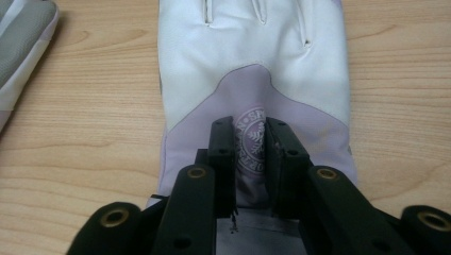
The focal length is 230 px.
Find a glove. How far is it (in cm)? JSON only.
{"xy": [252, 53], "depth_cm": 10.2}
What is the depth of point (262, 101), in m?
0.10
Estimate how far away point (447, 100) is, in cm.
13.3
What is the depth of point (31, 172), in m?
0.15
